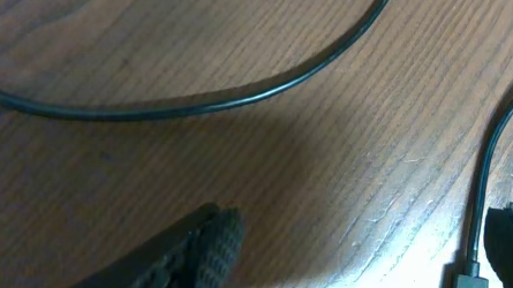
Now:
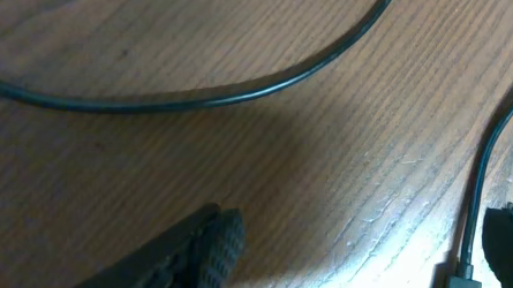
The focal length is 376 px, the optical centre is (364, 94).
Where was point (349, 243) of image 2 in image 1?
[354, 244]
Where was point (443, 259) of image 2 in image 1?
[451, 259]
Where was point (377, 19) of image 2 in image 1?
[375, 18]
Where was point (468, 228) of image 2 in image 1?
[474, 226]
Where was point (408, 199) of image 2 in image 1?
[412, 198]
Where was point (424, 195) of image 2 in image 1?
[428, 193]
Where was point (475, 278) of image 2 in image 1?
[482, 275]
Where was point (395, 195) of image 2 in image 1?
[399, 194]
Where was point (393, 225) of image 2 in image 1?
[398, 224]
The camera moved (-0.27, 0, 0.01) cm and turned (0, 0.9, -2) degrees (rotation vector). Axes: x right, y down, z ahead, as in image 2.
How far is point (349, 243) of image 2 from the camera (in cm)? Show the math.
Same point in image 1: (354, 244)
Lens distortion: small
Corrected for the turn = (354, 244) rotated by (0, -0.9, 2) degrees = (343, 244)
Shift in x = 343 - 349 = -6 px, too small to triangulate
Depth ~ 15.9 cm
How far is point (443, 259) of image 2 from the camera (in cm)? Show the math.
Same point in image 1: (451, 259)
Lens distortion: small
Corrected for the turn = (451, 259) rotated by (0, -0.9, 2) degrees = (439, 261)
Shift in x = 439 - 443 = -4 px, too small to triangulate
Depth ~ 16.5 cm
